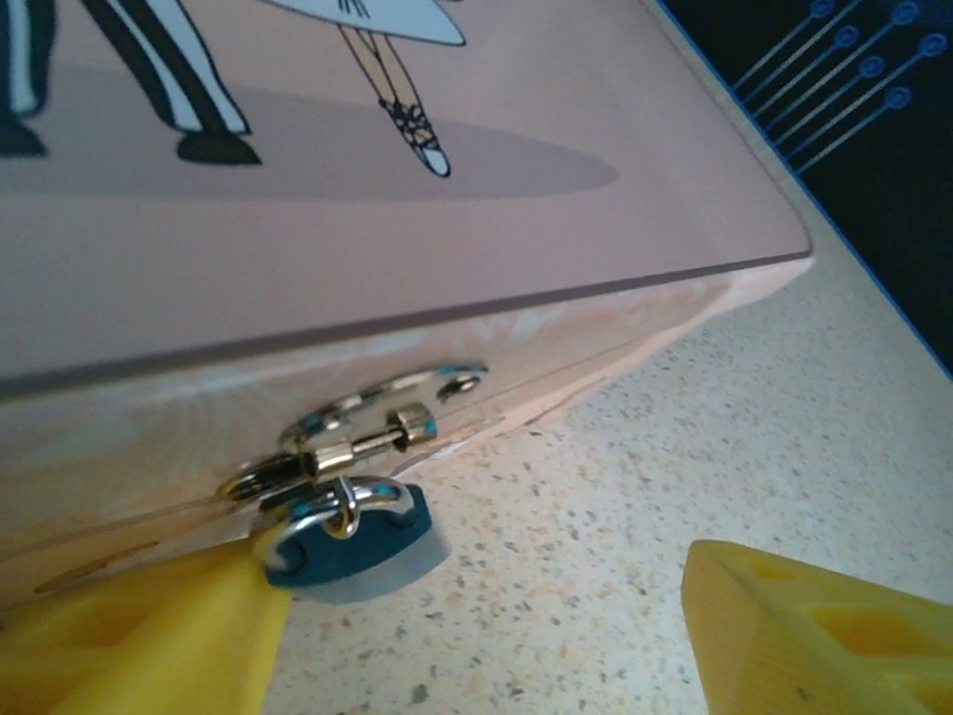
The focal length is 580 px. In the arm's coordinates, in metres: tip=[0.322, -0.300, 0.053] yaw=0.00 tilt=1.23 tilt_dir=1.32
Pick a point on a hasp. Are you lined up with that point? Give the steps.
Hasp: pixel (365, 435)
Where the gripper would land if it went straight down: (374, 621)
Error right in the picture ≈ -0.031 m
Error up in the picture ≈ 0.005 m
Picture right, in the arm's axes = (cos(yaw), sin(yaw)) = (cos(0.00), sin(0.00)) = (1.000, 0.000)
Picture up, in the arm's axes = (-sin(yaw), cos(yaw)) = (0.000, 1.000)
Move = error right · picture right + error up · picture up = -0.031 · (1.000, 0.000) + 0.005 · (0.000, 1.000) = (-0.031, 0.005) m
Target = tip + move = (0.322, -0.300) + (-0.031, 0.005) = (0.291, -0.295) m
Length of the move = √((-0.031)² + 0.005²) = 0.031 m
Lined up (within 0.02 m)? 0.031 ≥ 0.02, so no
